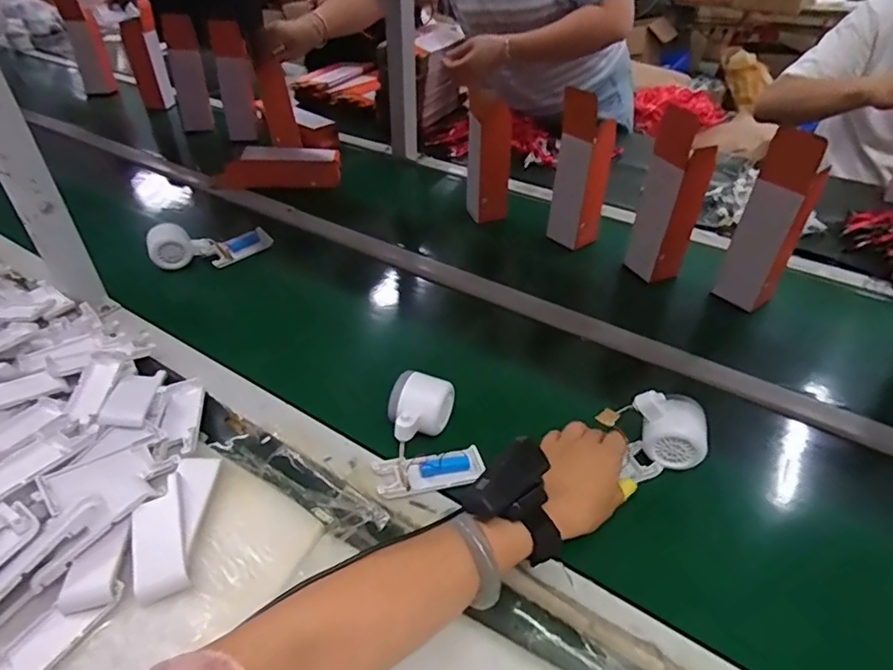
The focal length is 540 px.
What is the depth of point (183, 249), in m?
0.802
